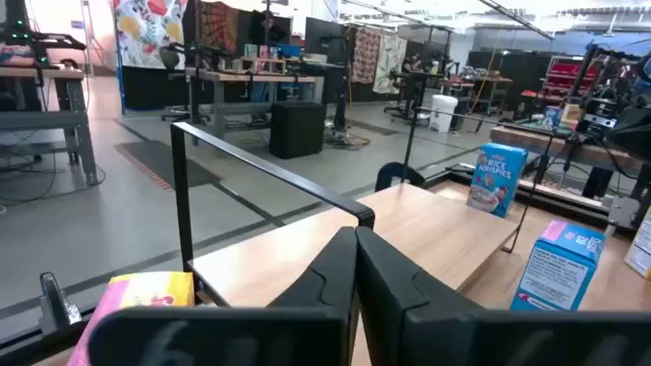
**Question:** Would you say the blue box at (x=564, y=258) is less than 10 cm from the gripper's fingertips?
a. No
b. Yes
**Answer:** a

